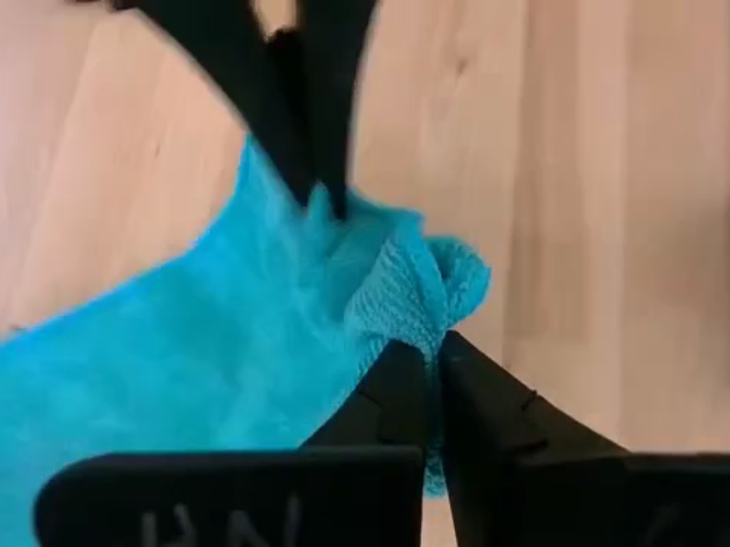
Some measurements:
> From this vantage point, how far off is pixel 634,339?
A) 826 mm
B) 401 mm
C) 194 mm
C
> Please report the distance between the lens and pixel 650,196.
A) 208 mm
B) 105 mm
A
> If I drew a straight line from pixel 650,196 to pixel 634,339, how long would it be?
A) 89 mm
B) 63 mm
B
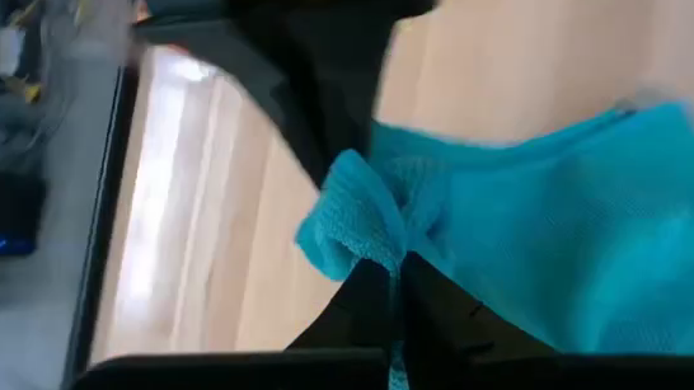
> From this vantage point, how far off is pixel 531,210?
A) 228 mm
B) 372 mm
A
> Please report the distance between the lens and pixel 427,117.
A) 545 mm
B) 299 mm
B
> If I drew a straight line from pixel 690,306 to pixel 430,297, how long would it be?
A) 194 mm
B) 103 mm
A
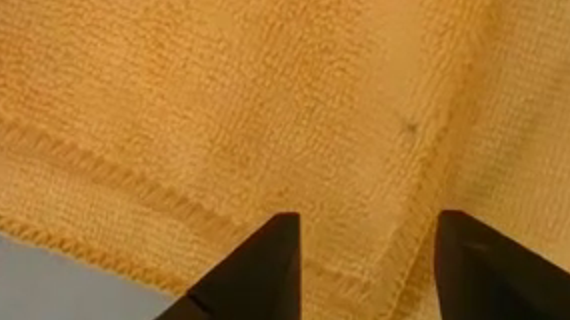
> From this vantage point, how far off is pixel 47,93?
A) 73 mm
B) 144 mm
B
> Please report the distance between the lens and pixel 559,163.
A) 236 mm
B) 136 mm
B
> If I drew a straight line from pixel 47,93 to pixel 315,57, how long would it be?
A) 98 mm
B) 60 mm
B
